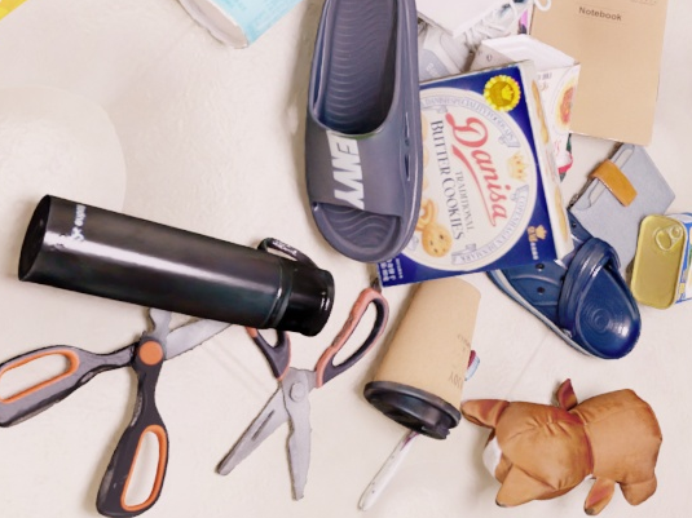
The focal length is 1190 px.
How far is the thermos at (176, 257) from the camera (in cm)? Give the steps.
Edges: (24, 235), (332, 301)
Physical size across the view ~ 25.6 cm
Size in the image = sqrt((332 - 24)**2 + (301 - 235)**2) = 315 px
Depth = focal length * physical size / size in the image = 1190 * 25.6 / 315 = 96.7 cm
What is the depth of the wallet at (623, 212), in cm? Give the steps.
Edges: (649, 154), (592, 236)
Physical size across the view ~ 11.0 cm
Size in the image = sqrt((649 - 592)**2 + (236 - 154)**2) = 100 px
Depth = focal length * physical size / size in the image = 1190 * 11.0 / 100 = 130.9 cm
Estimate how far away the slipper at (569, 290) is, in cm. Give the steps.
Edges: (504, 269), (618, 359)
Physical size across the view ~ 14.9 cm
Size in the image = sqrt((618 - 504)**2 + (359 - 269)**2) = 145 px
Depth = focal length * physical size / size in the image = 1190 * 14.9 / 145 = 122.3 cm
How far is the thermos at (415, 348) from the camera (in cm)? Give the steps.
Edges: (464, 280), (402, 425)
Physical size across the view ~ 14.7 cm
Size in the image = sqrt((464 - 402)**2 + (425 - 280)**2) = 158 px
Depth = focal length * physical size / size in the image = 1190 * 14.7 / 158 = 110.7 cm
